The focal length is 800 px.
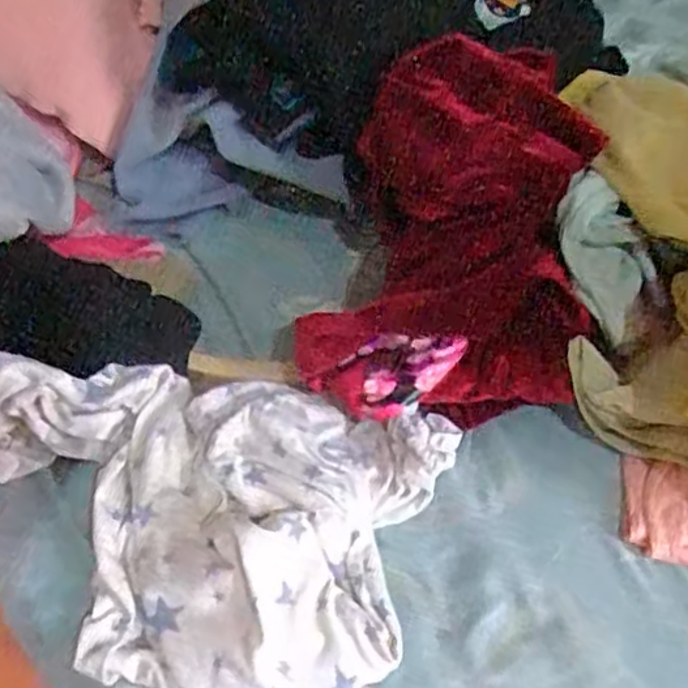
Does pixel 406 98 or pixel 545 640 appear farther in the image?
pixel 406 98

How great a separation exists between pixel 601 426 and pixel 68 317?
0.384 m

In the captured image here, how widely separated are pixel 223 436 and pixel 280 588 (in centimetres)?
10.9

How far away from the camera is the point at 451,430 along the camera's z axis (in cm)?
54.9

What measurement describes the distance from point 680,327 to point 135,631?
425 mm

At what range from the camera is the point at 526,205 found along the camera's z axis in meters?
0.587

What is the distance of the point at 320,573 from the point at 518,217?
29.5 centimetres

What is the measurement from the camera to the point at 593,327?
581 mm

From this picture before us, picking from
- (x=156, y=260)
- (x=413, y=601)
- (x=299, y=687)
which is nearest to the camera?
(x=299, y=687)

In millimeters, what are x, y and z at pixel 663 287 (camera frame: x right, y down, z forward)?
(239, -42, 598)

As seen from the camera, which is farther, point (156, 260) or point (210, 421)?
point (156, 260)

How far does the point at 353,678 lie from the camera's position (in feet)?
1.525

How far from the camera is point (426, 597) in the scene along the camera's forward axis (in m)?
0.507

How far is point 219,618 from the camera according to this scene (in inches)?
18.27

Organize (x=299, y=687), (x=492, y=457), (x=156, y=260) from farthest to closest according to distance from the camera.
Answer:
(x=156, y=260)
(x=492, y=457)
(x=299, y=687)

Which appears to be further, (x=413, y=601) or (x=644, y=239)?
(x=644, y=239)

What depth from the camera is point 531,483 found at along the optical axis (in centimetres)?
54.8

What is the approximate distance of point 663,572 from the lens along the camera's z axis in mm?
511

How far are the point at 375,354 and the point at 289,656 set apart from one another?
184mm

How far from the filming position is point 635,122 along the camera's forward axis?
62.8 centimetres

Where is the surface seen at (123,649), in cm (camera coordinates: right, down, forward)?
(-12.8, 17.7, 47.4)

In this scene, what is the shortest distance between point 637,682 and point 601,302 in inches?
10.20

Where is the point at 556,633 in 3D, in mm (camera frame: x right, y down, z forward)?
(127, 173, 488)
